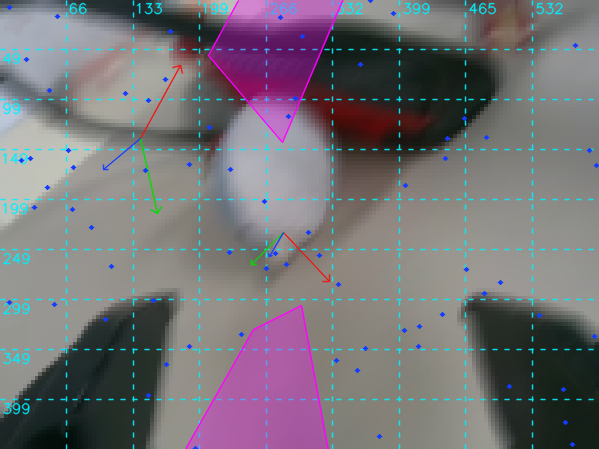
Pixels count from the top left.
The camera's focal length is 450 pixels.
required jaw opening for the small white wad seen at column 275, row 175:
69mm
